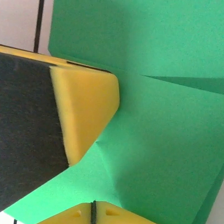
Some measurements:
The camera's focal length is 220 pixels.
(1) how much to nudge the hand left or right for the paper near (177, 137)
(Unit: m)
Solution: 0.035 m right.
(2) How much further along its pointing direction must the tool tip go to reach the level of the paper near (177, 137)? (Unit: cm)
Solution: 1.2 cm.
